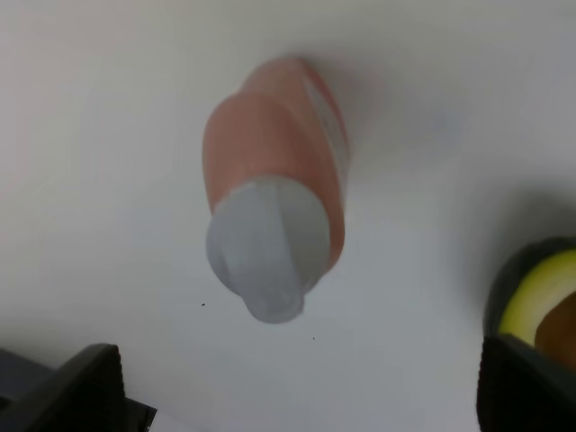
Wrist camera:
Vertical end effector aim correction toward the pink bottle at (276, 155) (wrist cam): Up
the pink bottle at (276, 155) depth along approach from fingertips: 0.05 m
